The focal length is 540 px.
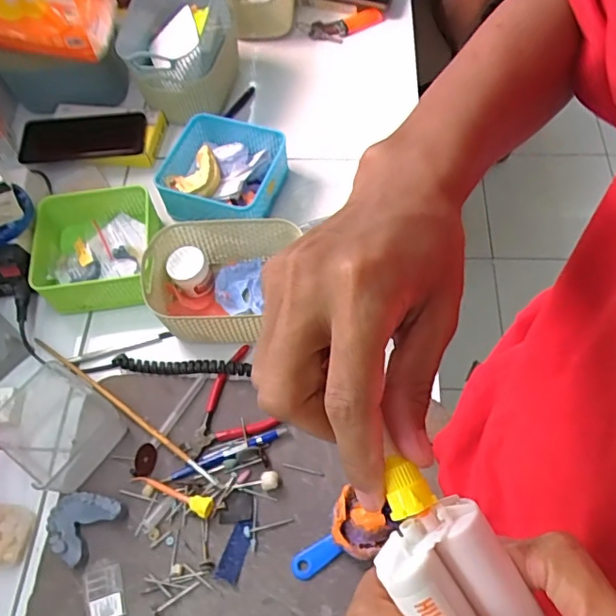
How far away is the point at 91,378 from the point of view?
585mm

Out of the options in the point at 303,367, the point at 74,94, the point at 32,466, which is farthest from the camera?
the point at 74,94

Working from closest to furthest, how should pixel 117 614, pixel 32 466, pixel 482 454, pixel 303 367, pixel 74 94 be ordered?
1. pixel 303 367
2. pixel 482 454
3. pixel 117 614
4. pixel 32 466
5. pixel 74 94

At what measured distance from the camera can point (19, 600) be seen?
49.0 cm

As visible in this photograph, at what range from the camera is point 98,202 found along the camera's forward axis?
0.639 meters

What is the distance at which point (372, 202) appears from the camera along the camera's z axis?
232 millimetres

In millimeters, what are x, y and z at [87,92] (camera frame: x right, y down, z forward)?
(-310, -302, 759)

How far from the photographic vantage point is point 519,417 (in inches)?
14.37

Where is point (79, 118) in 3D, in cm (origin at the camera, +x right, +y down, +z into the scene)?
(-30.8, -25.6, 72.9)

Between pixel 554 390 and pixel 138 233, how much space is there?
0.497 m

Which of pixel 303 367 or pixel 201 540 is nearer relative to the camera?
pixel 303 367

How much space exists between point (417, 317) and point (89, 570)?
17.19 inches

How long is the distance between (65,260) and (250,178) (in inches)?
9.29

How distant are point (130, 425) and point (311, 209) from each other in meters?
0.331

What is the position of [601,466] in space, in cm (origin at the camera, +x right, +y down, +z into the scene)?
(14.8, 8.0, 27.3)

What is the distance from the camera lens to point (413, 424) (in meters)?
0.201

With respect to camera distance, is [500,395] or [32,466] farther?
[32,466]

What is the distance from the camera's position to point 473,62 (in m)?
0.304

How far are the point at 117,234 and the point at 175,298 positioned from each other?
0.117 m

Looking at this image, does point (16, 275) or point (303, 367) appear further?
point (16, 275)

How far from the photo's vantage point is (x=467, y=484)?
0.391 m

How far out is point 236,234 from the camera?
612 millimetres

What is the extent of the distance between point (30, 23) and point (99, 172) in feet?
0.579
